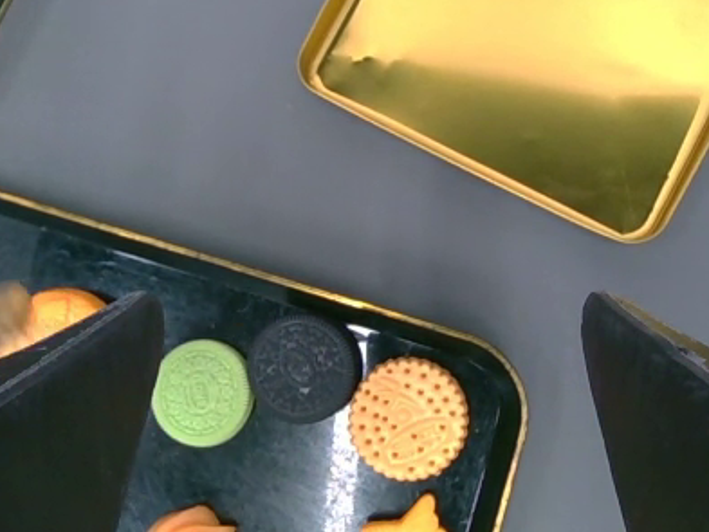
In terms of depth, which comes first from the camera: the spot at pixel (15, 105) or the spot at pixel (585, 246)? The spot at pixel (585, 246).
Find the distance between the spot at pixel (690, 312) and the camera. 0.284 meters.
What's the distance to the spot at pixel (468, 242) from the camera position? 0.303 meters.
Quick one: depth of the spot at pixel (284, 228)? 0.318 meters.
